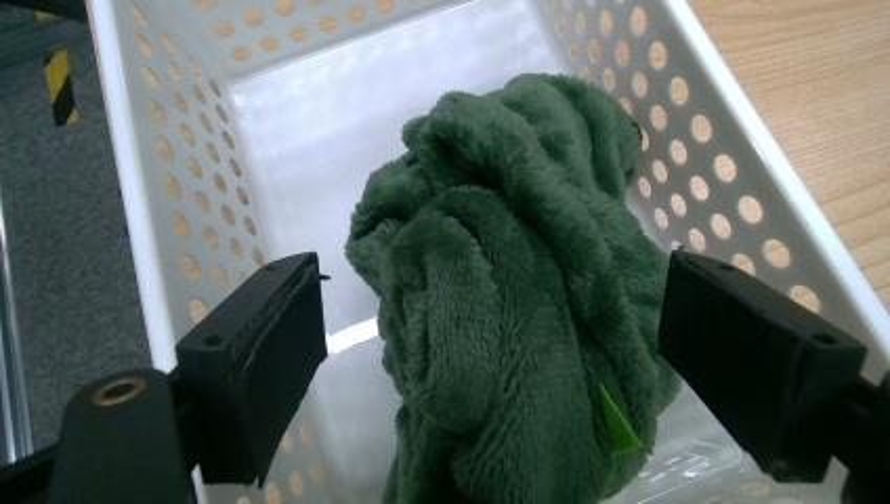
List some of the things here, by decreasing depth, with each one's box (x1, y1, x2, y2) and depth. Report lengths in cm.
white plastic basket: [90, 0, 890, 504]; 21.1 cm
green plush cloth: [346, 76, 678, 504]; 10.2 cm

